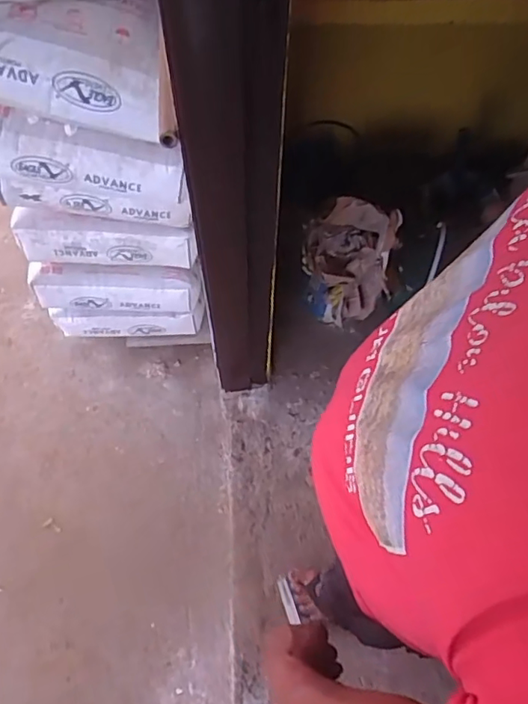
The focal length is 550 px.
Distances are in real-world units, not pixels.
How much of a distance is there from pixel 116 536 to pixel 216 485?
28.6cm

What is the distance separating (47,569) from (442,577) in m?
1.389

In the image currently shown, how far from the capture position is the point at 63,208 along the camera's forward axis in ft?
3.533

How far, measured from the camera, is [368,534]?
0.352 meters

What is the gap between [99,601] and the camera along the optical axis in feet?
4.491

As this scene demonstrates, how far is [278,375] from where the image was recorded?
150.9 cm

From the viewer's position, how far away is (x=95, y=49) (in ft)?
2.546

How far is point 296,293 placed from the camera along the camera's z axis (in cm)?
156.5

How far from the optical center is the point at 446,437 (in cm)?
25.6

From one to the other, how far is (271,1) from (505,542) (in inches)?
19.77

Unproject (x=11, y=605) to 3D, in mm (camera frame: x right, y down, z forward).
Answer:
(-612, 616, 1346)

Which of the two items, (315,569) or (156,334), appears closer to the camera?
(315,569)

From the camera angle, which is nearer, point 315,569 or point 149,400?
point 315,569

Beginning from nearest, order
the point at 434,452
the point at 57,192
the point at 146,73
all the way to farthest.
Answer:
the point at 434,452
the point at 146,73
the point at 57,192

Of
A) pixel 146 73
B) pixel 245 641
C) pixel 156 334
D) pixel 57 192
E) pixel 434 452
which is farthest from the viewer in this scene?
pixel 156 334

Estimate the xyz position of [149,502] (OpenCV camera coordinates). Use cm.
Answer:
(-30.3, 40.0, 147.2)

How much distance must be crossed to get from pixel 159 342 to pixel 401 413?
1.271 metres

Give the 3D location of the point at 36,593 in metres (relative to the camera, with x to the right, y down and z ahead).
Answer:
(-0.559, 0.594, 1.362)

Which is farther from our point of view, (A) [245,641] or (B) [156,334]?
(B) [156,334]

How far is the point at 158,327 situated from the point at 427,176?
4.083ft

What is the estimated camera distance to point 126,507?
57.70 inches

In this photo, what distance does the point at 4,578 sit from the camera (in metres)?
1.372

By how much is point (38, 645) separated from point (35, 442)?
49.6 cm
